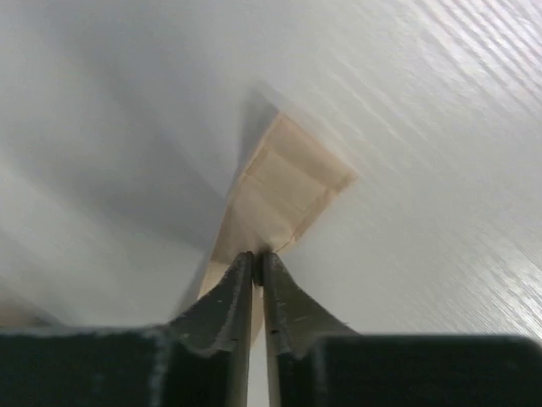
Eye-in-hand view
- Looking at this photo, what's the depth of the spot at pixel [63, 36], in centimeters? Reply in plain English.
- From where the picture was taken, the spot at pixel [63, 36] is about 14.4 centimeters away.
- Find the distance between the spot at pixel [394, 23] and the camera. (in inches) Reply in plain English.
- Measured from the camera, the spot at pixel [394, 23] is 5.2 inches away.
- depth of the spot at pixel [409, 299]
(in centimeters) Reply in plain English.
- The z-distance from the camera to the spot at pixel [409, 299] is 16.6 centimeters.
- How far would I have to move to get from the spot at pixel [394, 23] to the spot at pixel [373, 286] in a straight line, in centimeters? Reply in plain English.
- Going straight from the spot at pixel [394, 23] to the spot at pixel [373, 286] covers 10.0 centimeters.
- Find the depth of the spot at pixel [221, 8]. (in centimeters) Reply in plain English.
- The spot at pixel [221, 8] lies at roughly 13.5 centimeters from the camera.
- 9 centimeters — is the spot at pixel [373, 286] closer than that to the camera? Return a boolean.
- false
